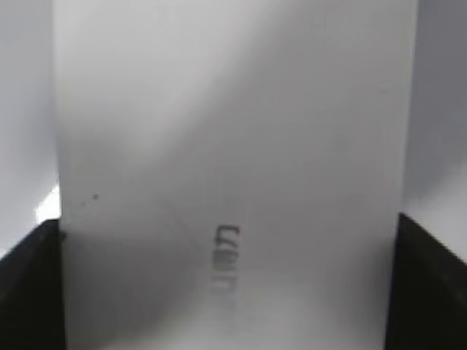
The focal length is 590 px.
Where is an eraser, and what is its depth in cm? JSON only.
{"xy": [233, 104], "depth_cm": 9.8}
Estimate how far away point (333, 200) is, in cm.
10.1
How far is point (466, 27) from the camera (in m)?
0.153
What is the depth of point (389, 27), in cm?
9.7
